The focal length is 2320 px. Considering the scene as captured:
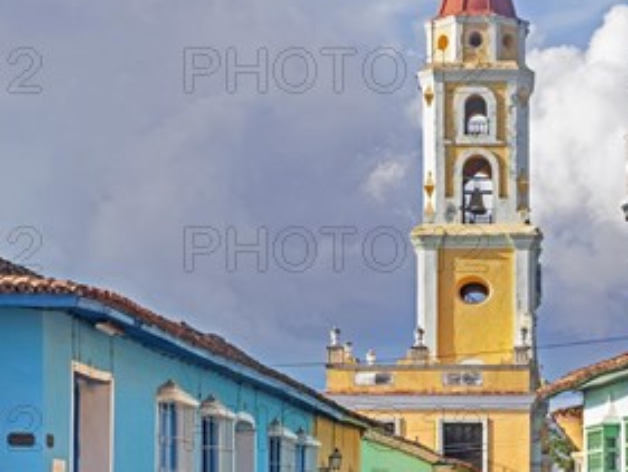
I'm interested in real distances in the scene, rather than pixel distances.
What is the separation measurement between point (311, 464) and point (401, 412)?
23296 millimetres

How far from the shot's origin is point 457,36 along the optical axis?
6066 centimetres

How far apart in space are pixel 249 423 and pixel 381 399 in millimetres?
29301

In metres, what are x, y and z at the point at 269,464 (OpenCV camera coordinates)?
(-0.65, 3.30, 33.65)

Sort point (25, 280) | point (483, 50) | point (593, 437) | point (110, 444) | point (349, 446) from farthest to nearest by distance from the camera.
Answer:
point (483, 50) → point (349, 446) → point (593, 437) → point (110, 444) → point (25, 280)

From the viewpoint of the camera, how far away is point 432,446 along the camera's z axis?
2408 inches

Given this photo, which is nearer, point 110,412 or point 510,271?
point 110,412

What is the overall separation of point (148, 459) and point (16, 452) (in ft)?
17.0

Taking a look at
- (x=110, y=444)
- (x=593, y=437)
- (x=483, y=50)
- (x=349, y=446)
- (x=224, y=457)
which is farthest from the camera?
(x=483, y=50)

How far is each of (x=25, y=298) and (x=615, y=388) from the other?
16375 millimetres

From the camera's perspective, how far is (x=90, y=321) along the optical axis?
22.7 m

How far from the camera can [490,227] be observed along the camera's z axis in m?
61.4

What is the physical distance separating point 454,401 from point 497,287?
10.7 ft

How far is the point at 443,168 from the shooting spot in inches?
2380

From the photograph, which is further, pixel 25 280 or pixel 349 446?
pixel 349 446

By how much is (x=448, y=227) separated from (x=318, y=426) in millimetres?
22574

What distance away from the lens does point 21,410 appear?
21.0 metres

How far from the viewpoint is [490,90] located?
198 ft

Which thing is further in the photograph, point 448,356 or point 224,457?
point 448,356

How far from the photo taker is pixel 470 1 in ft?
203

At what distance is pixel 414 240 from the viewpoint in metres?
61.2

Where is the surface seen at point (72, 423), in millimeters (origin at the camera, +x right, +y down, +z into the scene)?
(-2321, 1807, 22417)

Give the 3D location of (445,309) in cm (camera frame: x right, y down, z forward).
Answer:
(353, 198, 6222)
